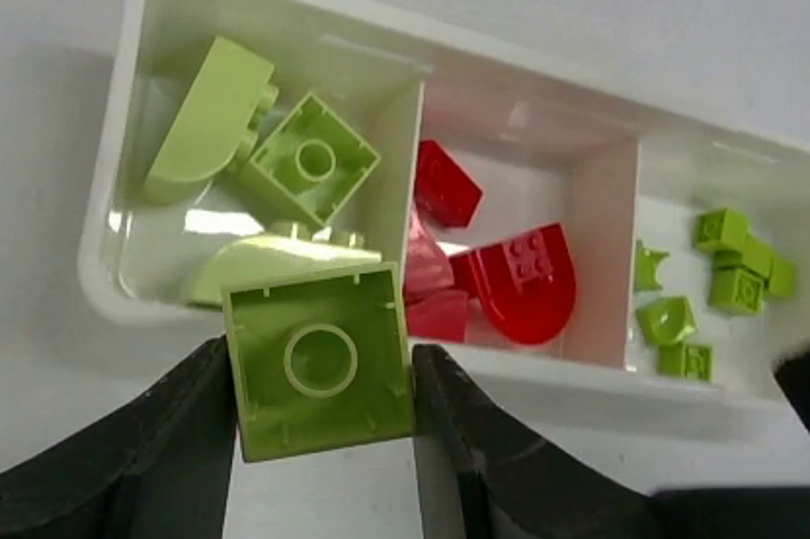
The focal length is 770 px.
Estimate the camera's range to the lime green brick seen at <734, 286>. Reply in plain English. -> From the viewpoint of this photo, the lime green brick seen at <734, 286> is 316mm away.
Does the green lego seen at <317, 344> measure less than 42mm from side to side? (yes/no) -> yes
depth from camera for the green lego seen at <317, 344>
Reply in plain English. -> Along the camera's viewing axis, the green lego seen at <317, 344> is 138mm out.
